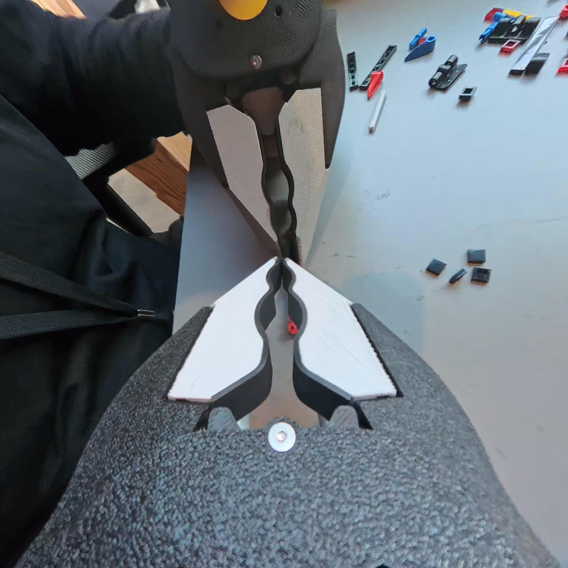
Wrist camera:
For point (101, 53) versus point (557, 477), closer to the camera is point (557, 477).
In camera coordinates, point (416, 8) has a depth of 22.0cm.
distance from point (95, 89) to point (364, 327) is roughly 35.8cm
